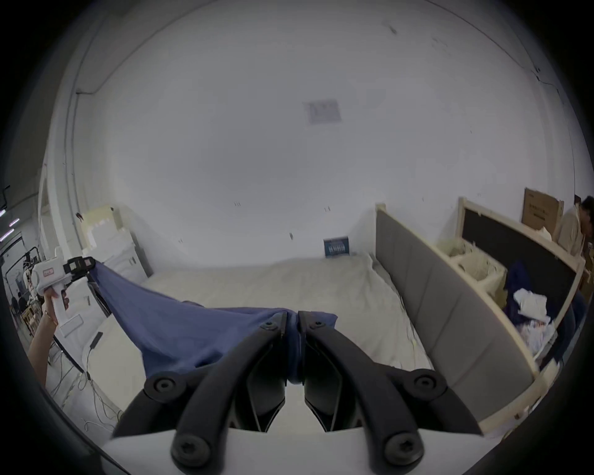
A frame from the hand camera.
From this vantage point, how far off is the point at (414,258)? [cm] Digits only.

58.4

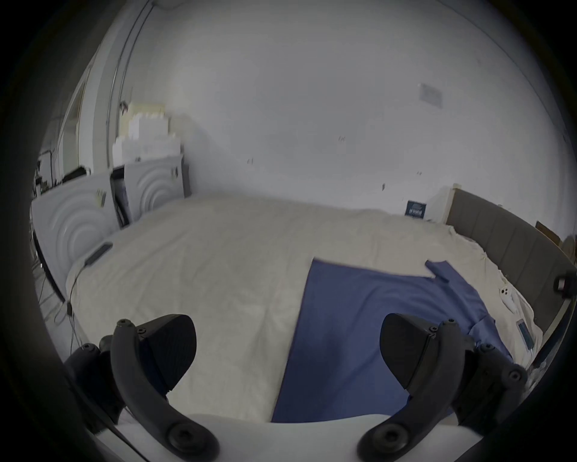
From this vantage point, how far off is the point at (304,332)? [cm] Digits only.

30.8

